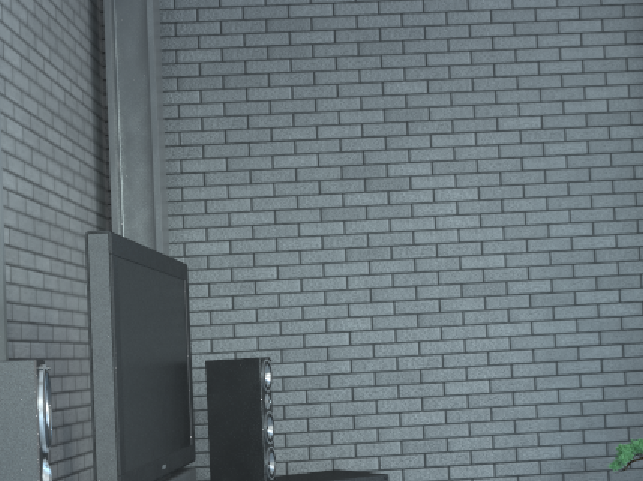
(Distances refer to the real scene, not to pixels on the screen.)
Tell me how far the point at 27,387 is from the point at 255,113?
497 cm

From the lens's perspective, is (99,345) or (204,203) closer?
(99,345)

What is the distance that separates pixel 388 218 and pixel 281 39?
3.59 feet

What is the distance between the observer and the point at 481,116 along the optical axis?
273 inches

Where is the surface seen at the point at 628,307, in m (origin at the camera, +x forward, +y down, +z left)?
(6.81, 0.35, -1.60)

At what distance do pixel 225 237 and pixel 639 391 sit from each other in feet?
7.52

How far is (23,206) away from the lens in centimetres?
544

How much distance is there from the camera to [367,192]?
22.8ft

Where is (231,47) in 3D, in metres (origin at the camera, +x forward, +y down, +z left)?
(7.05, -1.01, 0.46)

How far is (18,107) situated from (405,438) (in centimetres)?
262

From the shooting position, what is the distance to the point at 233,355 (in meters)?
6.91

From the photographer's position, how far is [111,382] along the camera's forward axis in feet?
12.4

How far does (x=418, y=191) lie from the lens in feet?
22.7

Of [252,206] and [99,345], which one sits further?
[252,206]

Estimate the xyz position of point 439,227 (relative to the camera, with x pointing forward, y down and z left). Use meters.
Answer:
(6.91, -0.07, -0.62)

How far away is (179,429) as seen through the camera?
4.78 meters

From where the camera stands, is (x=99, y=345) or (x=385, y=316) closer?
(x=99, y=345)

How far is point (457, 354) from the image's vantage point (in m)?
6.84

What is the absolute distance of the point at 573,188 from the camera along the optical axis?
689 cm

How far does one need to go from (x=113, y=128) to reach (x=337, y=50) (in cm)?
123

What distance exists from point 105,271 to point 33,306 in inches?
70.6
